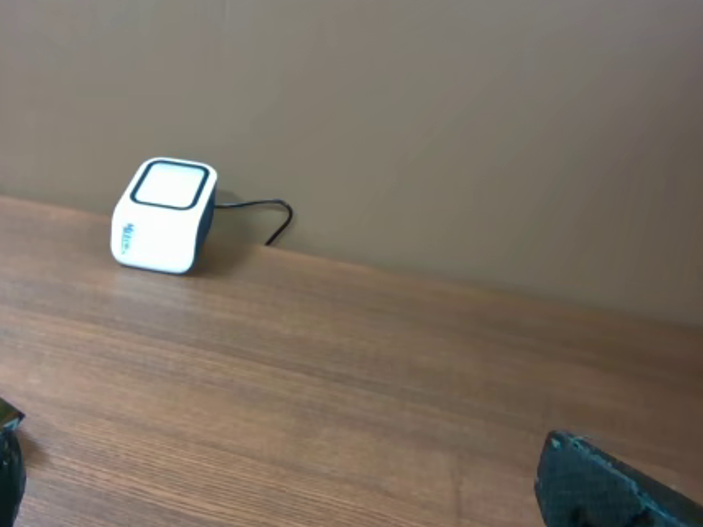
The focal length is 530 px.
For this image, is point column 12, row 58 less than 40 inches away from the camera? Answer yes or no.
yes
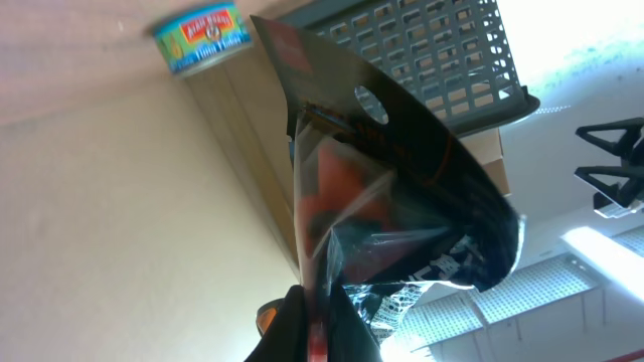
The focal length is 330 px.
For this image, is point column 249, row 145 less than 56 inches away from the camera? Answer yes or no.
yes
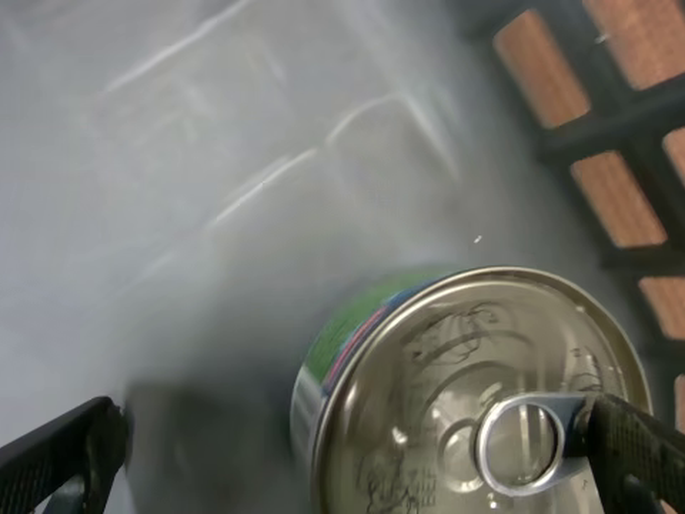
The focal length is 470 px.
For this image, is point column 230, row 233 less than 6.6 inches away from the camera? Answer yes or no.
yes
